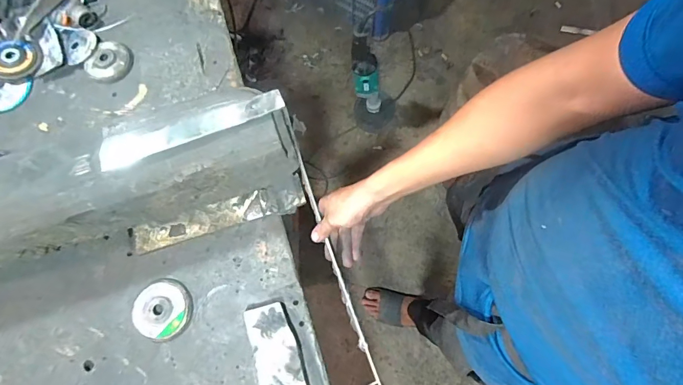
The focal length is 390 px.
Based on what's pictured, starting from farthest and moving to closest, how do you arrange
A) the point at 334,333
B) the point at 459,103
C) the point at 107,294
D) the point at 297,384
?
the point at 334,333 > the point at 459,103 > the point at 107,294 > the point at 297,384

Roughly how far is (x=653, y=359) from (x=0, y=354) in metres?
0.760

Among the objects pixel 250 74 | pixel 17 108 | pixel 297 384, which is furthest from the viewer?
pixel 250 74

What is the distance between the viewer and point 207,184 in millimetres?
536

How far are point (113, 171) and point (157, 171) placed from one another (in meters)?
0.051

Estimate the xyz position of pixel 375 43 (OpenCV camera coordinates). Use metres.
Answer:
(0.155, -0.677, 1.789)

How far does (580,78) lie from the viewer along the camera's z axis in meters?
0.351

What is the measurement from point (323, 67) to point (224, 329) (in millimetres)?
1413

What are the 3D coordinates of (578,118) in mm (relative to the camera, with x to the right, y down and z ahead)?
(224, -70, 370)

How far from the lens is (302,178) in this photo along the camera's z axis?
608 millimetres

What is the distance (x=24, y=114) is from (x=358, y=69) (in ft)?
2.816

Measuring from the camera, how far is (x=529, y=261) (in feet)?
1.081

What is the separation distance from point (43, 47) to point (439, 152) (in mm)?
718

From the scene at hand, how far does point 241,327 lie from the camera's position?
1.887 feet

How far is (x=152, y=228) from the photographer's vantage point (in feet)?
1.994

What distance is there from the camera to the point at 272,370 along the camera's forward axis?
53.7cm

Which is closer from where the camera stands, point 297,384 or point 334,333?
point 297,384

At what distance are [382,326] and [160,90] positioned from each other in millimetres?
1076

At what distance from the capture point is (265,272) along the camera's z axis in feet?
1.962

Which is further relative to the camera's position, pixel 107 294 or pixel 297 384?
pixel 107 294

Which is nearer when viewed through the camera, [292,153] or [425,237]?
[292,153]

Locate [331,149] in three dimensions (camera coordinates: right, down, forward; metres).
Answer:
(-0.044, -0.180, 1.641)

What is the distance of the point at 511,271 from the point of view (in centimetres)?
35.8
